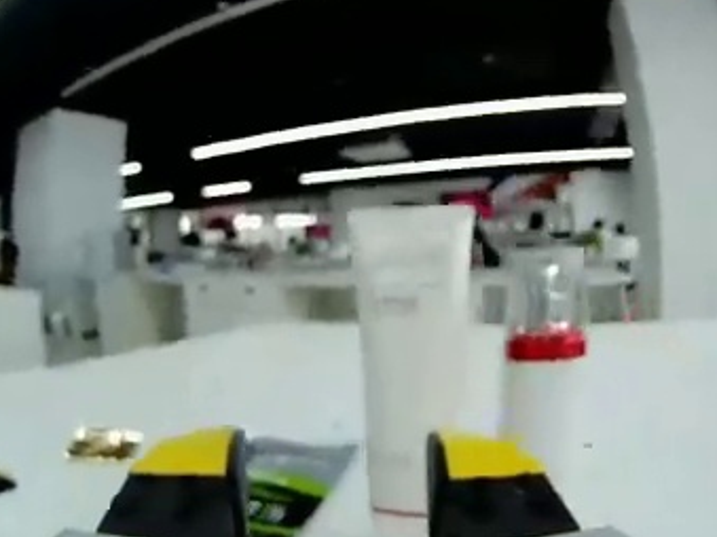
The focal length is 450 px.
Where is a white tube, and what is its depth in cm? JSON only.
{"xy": [411, 250], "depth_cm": 20.8}
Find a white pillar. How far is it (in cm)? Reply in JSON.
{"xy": [688, 117], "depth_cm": 180.1}
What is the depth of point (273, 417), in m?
0.45
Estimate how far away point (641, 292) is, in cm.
212.6
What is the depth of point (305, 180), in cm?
462.3
